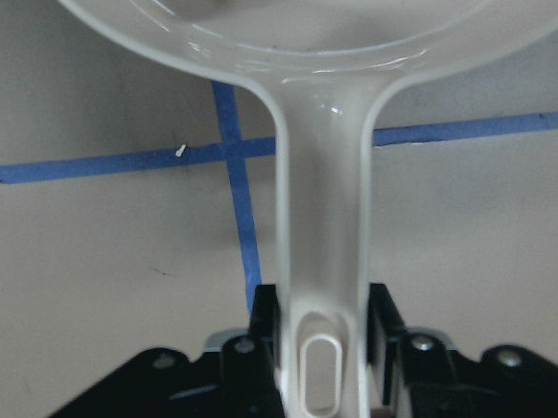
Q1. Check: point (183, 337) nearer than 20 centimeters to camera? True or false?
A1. False.

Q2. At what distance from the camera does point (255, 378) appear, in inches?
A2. 3.7

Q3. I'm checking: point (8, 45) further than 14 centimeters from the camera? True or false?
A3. True.

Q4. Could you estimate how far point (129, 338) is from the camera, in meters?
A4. 0.271

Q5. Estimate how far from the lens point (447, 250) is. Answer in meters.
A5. 0.265

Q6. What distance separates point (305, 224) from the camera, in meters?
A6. 0.158

